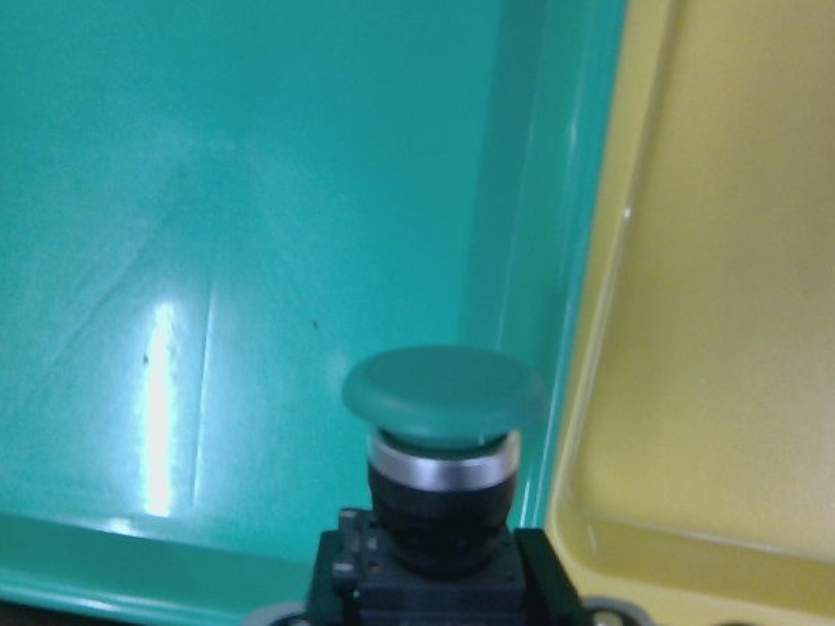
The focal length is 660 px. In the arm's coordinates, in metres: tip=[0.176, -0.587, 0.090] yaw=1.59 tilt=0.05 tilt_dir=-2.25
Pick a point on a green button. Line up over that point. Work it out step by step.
Green button: at (445, 396)
Where the gripper would land: (431, 568)
Error right in the picture ≈ 0.003 m
Error up in the picture ≈ 0.047 m
Picture right, in the arm's axes = (cos(yaw), sin(yaw)) = (cos(1.59), sin(1.59)) = (-0.019, 1.000)
Picture up, in the arm's axes = (-sin(yaw), cos(yaw)) = (-1.000, -0.019)
Move = error right × picture right + error up × picture up = 0.003 × (-0.019, 1.000) + 0.047 × (-1.000, -0.019) = (-0.047, 0.002) m
Target = tip + move = (0.176, -0.587) + (-0.047, 0.002) = (0.129, -0.585) m
Distance to move = √((-0.047)² + 0.002²) = 0.047 m
Lined up to begin with (within 0.02 m)? 0.047 ≥ 0.02, so no
